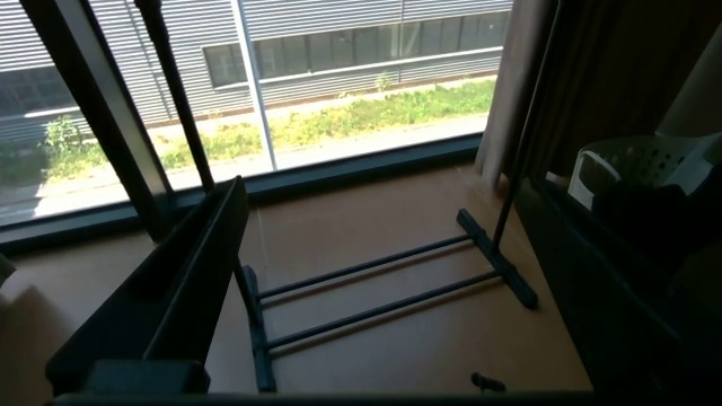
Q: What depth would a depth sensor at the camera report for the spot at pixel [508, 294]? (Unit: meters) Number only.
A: 1.24
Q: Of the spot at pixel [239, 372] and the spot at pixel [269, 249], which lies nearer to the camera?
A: spot at pixel [239, 372]
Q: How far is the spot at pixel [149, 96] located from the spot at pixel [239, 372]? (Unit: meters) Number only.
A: 0.93
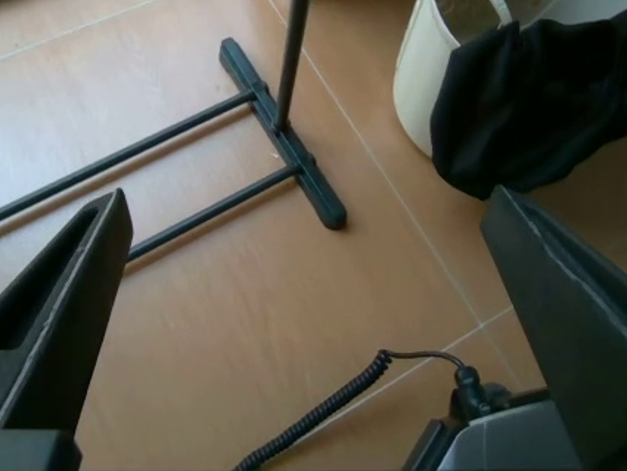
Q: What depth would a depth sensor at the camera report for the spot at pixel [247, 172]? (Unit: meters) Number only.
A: 0.84
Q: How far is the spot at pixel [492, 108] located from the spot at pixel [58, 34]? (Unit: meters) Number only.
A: 0.78
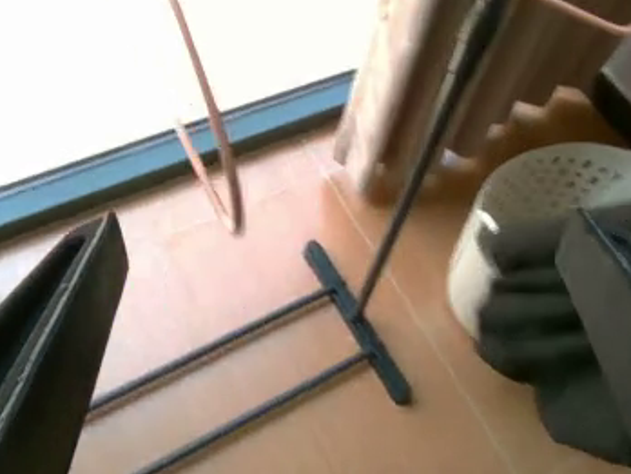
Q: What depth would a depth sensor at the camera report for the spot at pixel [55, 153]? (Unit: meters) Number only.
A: 1.29
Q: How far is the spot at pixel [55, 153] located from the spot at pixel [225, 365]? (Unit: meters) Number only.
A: 0.59
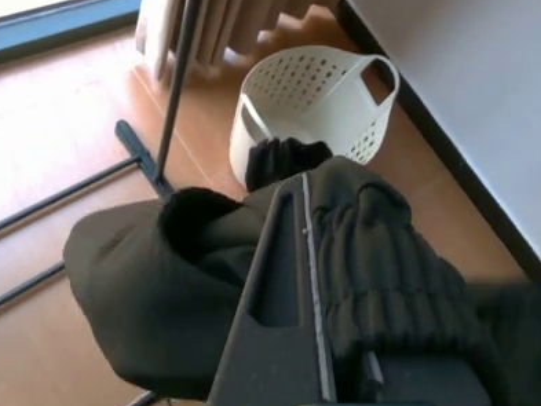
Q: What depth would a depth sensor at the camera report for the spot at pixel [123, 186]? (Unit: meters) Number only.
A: 1.28
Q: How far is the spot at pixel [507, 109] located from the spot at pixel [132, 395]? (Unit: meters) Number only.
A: 1.37
